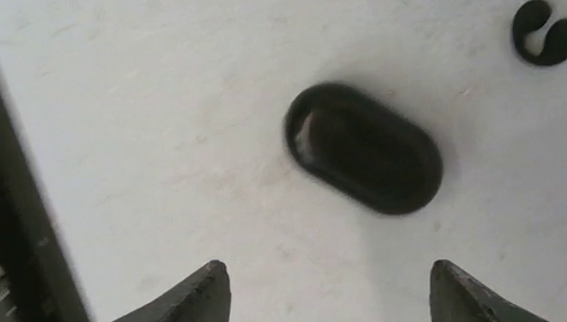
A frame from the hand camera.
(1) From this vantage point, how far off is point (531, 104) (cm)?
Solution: 20.7 centimetres
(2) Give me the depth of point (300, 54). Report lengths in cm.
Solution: 21.4 centimetres
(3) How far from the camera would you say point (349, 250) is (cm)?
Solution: 22.8 centimetres
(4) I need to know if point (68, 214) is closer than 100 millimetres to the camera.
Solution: no
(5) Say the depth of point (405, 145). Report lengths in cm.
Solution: 20.0 centimetres
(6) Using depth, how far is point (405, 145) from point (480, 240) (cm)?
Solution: 6.0 centimetres
